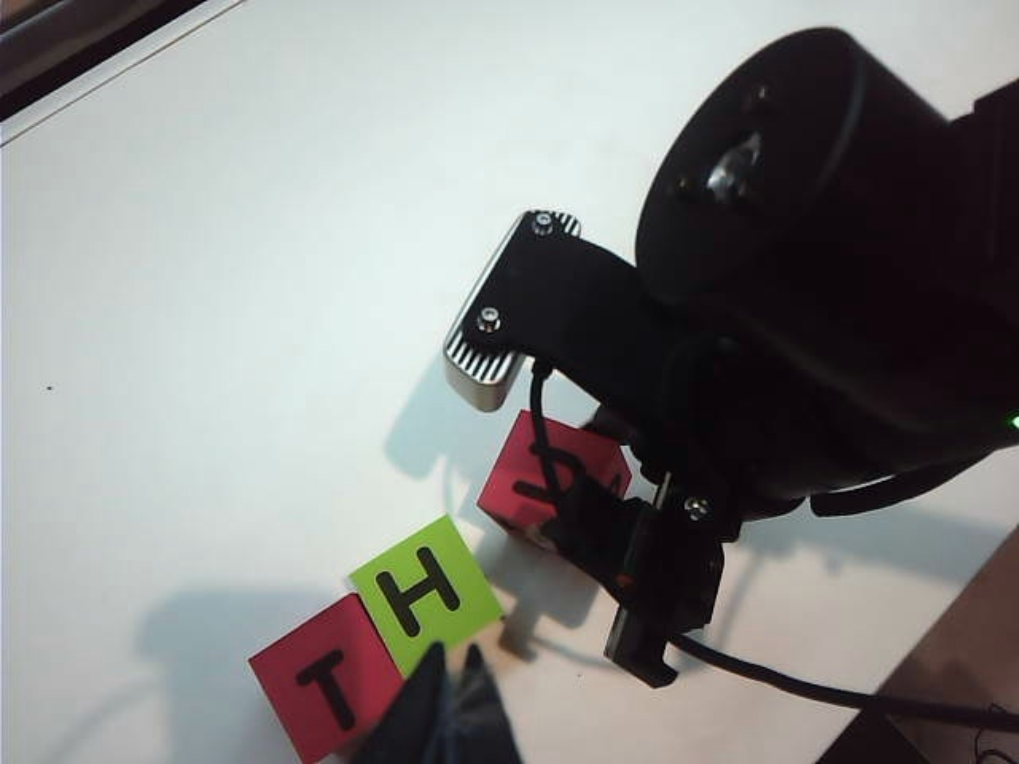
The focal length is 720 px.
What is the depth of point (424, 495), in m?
0.382
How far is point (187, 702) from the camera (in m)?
0.347
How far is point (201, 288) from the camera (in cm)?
41.2
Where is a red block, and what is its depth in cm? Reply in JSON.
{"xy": [330, 680], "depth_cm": 30.6}
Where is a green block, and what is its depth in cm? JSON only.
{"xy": [425, 592], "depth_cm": 31.9}
